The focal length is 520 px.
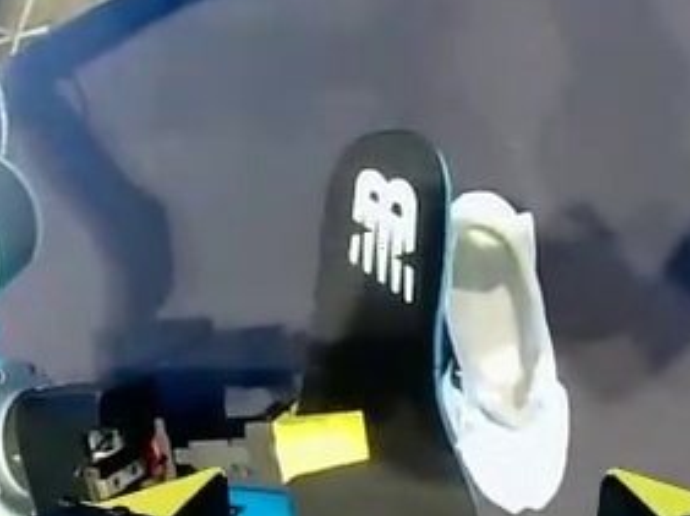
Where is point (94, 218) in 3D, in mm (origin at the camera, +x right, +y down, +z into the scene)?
(-322, -52, 606)

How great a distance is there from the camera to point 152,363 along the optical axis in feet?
1.90

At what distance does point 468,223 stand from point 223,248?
0.941 ft

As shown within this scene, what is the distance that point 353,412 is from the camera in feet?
0.71

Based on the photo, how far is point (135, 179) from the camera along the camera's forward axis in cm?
58.6

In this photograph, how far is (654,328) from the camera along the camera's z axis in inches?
16.58

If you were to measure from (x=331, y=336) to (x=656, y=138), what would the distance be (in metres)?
0.39

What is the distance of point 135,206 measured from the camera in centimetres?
58.5

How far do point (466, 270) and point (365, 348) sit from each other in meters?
0.20

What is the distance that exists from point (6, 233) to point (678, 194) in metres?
0.56

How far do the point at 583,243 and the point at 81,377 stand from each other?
2.044 feet

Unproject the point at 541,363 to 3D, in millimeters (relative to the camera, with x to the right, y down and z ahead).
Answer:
(152, 82, 377)

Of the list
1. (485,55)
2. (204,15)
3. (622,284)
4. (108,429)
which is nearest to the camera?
(108,429)

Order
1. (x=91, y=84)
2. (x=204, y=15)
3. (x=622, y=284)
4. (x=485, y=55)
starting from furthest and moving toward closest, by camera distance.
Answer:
(x=91, y=84) > (x=204, y=15) > (x=485, y=55) > (x=622, y=284)

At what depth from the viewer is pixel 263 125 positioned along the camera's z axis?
1.760ft

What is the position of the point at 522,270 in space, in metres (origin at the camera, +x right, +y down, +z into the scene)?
(0.135, 0.009, 0.379)

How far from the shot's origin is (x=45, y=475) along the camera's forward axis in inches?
8.41

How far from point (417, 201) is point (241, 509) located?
41.4 centimetres

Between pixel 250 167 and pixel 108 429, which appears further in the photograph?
pixel 250 167

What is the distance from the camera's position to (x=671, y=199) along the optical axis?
1.369ft

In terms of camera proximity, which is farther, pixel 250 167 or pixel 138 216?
pixel 138 216

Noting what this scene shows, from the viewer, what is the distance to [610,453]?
431 mm

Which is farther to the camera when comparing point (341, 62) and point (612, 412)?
point (341, 62)
